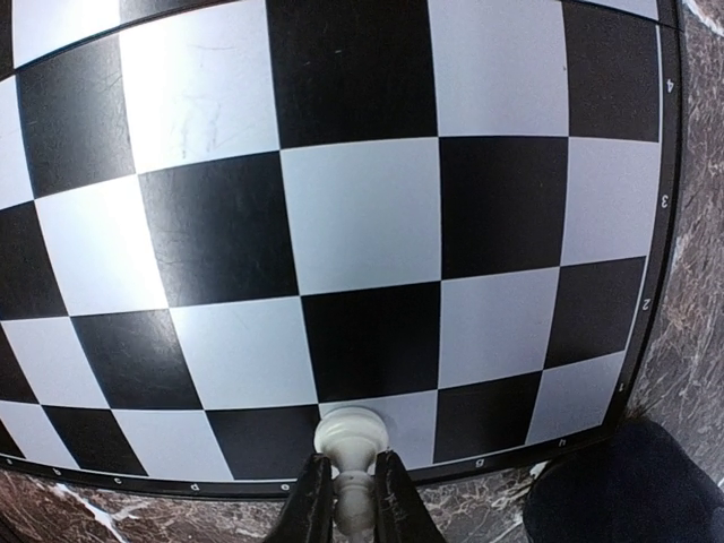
how about the board at (362, 215), is it farther than 5cm from the camera
yes
how about point (514, 525), is it farther than 10cm from the camera
yes
how about point (580, 232), is it farther than 20cm from the camera
no
